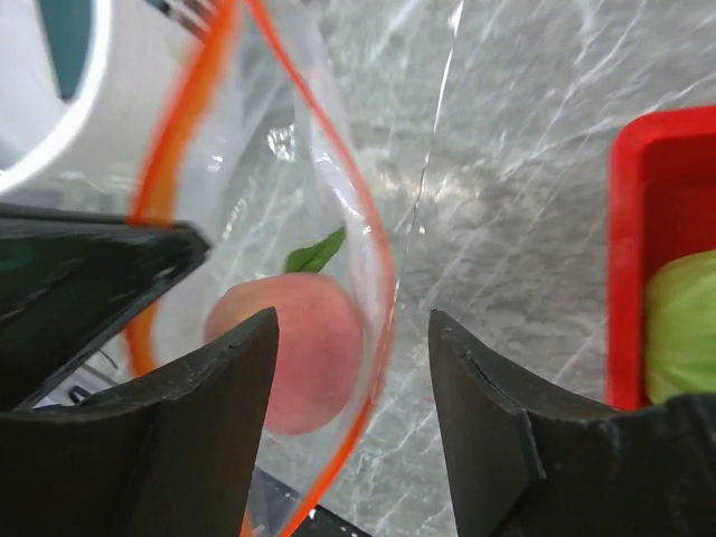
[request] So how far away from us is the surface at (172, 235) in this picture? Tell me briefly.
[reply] The surface at (172, 235) lies at roughly 14.5 centimeters from the camera.
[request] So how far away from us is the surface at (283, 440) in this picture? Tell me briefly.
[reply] The surface at (283, 440) lies at roughly 40.6 centimeters from the camera.
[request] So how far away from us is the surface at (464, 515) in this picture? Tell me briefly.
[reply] The surface at (464, 515) lies at roughly 9.3 centimeters from the camera.
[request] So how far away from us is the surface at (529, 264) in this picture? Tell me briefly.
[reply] The surface at (529, 264) lies at roughly 30.4 centimeters from the camera.
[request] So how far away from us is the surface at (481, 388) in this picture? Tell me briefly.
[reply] The surface at (481, 388) lies at roughly 8.2 centimeters from the camera.
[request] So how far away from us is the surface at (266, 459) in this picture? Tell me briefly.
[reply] The surface at (266, 459) lies at roughly 41.4 centimeters from the camera.
